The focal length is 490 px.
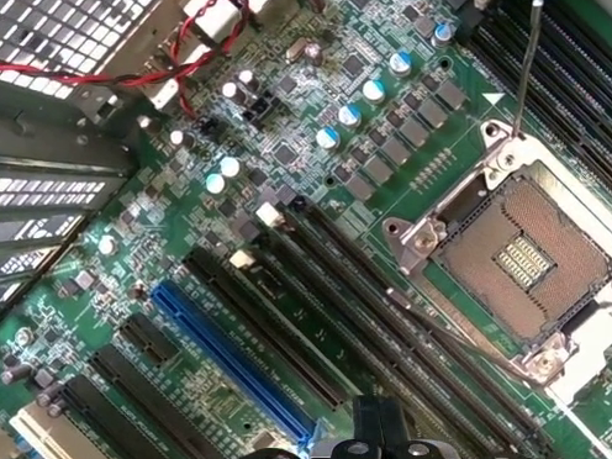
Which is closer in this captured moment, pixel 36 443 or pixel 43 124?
pixel 43 124

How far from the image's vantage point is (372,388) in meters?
0.201

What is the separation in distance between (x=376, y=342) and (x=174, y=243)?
97mm

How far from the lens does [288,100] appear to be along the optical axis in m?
0.204

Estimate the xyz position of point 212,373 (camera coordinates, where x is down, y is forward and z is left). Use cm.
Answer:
(6.4, 21.8, 4.1)

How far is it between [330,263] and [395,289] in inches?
1.16

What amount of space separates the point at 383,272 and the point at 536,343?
0.069m

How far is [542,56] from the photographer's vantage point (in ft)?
0.610

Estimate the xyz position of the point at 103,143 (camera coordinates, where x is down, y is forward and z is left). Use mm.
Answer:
(-35, 203, 83)

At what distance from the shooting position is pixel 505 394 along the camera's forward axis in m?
0.198

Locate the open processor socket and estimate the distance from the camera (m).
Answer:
(523,251), 0.194 m

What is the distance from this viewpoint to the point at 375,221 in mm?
203

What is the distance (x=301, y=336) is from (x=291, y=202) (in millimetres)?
57

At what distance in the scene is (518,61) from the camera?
0.187 m

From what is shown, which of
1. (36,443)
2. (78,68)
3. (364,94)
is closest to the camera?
(78,68)

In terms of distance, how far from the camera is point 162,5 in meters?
0.174

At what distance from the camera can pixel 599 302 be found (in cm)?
19.0

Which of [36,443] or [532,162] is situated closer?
[532,162]
